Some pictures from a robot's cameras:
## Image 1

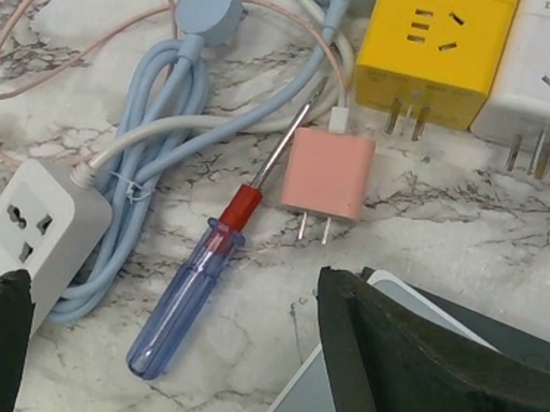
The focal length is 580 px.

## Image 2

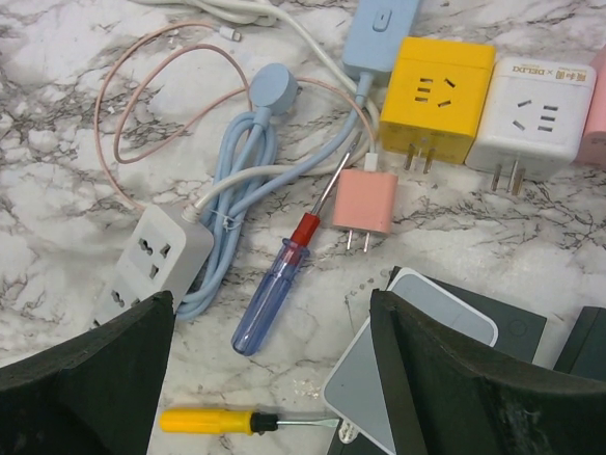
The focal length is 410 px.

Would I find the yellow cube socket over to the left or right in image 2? right
